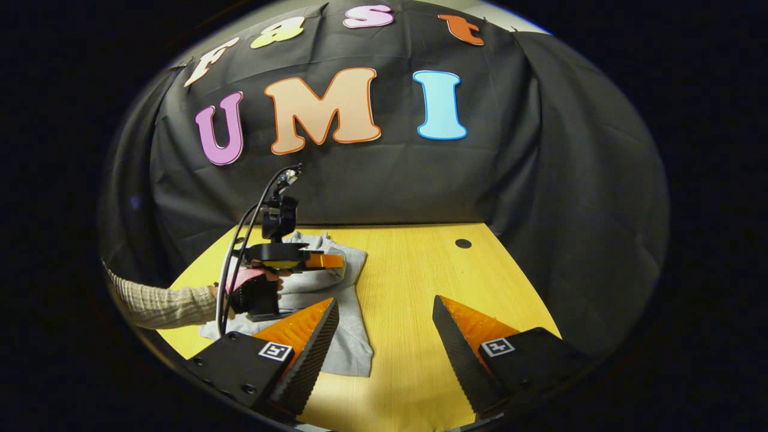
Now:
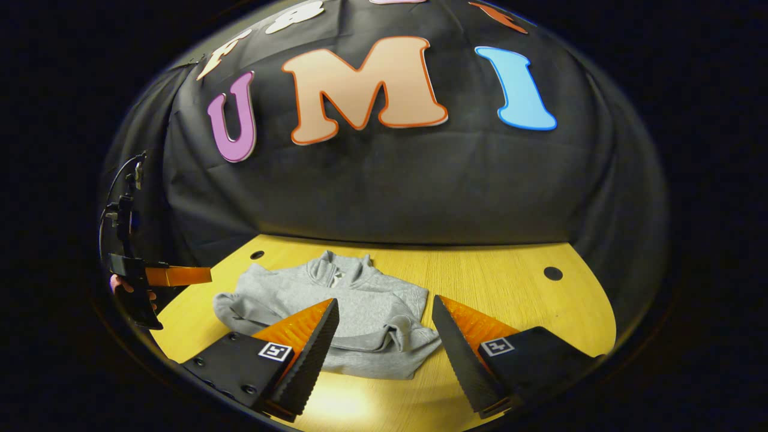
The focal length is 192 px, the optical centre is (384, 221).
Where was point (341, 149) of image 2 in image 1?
[306, 156]
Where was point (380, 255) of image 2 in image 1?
[334, 233]
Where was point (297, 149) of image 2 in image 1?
[274, 156]
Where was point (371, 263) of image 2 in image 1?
[328, 237]
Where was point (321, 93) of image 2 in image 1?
[294, 116]
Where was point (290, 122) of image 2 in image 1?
[269, 136]
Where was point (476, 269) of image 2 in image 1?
[400, 239]
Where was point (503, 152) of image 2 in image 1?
[421, 158]
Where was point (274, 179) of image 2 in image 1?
[255, 179]
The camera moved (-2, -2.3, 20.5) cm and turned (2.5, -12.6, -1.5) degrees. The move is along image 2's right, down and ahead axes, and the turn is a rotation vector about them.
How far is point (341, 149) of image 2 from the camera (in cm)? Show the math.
Same point in image 1: (306, 156)
Lens distortion: too large to triangulate
Estimated depth ~ 41.6 cm
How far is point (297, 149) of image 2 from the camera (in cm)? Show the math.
Same point in image 1: (274, 156)
Lens distortion: too large to triangulate
Estimated depth ~ 42.2 cm
